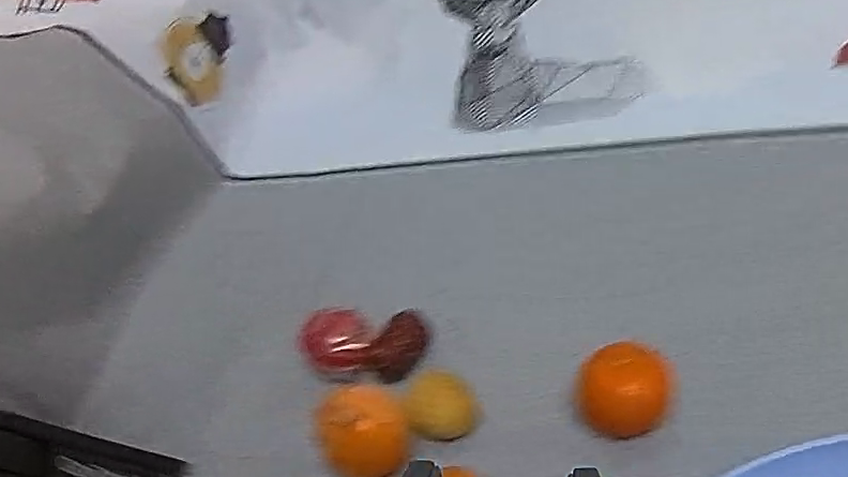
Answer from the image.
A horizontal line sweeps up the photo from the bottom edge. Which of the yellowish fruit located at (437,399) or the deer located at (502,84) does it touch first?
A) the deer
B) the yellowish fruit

B

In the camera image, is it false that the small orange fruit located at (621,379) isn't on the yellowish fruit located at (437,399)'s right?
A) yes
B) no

A

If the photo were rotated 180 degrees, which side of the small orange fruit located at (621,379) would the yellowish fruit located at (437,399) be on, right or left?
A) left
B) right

B

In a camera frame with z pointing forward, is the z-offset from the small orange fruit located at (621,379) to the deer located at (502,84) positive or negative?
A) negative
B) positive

B

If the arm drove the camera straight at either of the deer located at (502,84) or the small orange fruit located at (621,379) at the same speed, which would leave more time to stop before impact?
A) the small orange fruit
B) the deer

B

